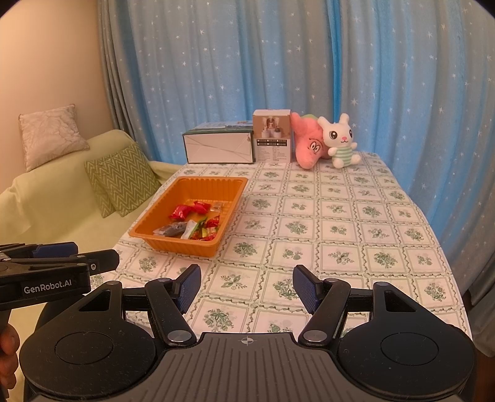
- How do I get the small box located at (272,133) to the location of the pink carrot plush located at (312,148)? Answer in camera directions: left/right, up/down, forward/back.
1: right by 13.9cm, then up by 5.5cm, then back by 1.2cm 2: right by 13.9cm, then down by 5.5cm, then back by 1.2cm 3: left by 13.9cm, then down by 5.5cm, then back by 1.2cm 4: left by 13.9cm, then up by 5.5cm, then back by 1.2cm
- 2
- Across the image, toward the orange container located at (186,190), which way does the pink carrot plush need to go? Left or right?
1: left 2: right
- 1
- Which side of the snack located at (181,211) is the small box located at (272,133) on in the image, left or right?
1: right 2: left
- 1
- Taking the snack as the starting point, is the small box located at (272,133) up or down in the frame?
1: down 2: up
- 2
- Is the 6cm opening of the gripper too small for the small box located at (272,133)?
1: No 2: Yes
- 2
